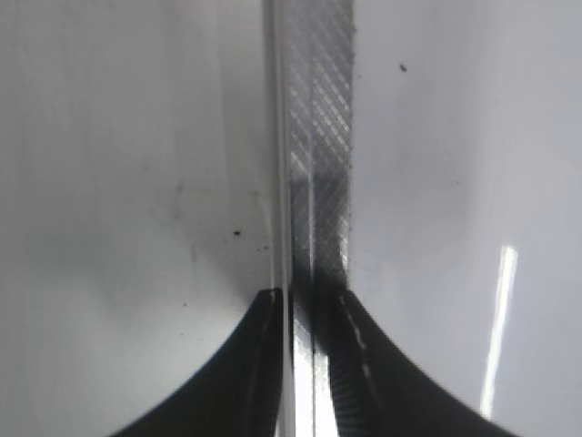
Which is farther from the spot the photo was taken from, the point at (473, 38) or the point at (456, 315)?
The point at (456, 315).
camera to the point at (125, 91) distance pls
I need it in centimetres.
Around 9.6 cm.
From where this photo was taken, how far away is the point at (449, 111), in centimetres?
Around 10.7 cm.
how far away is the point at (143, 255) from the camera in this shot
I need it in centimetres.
Around 10.9 cm.
